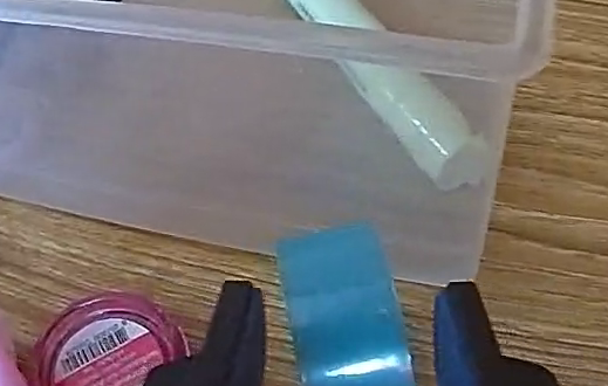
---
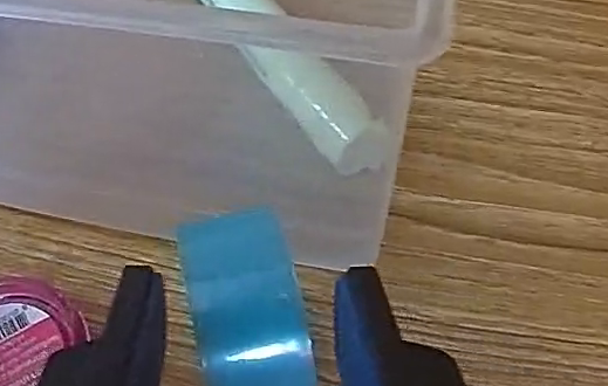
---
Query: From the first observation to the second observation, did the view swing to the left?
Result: no
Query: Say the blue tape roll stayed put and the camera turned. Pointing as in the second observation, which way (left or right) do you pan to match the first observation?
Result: left
